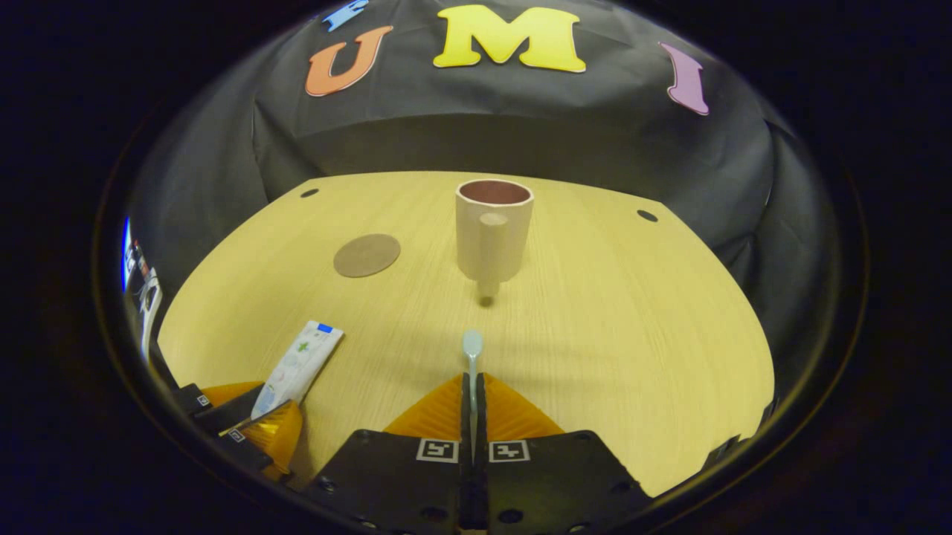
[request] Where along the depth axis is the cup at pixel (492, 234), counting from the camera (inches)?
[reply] Maybe 7.2 in.
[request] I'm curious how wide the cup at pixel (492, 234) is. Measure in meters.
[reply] It's about 0.074 m across.
